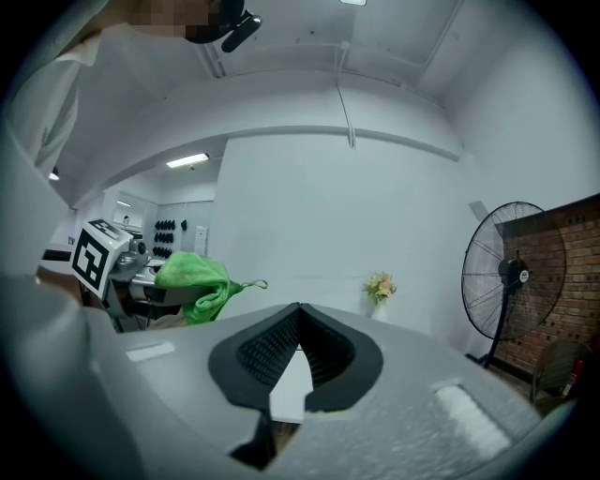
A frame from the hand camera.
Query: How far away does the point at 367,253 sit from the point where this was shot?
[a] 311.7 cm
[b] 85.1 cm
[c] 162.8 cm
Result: [b] 85.1 cm
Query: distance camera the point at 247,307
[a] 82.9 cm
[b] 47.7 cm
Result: [a] 82.9 cm
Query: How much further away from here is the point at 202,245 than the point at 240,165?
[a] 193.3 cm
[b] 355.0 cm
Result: [a] 193.3 cm
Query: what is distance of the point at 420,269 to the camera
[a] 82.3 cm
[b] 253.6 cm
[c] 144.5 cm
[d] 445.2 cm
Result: [a] 82.3 cm
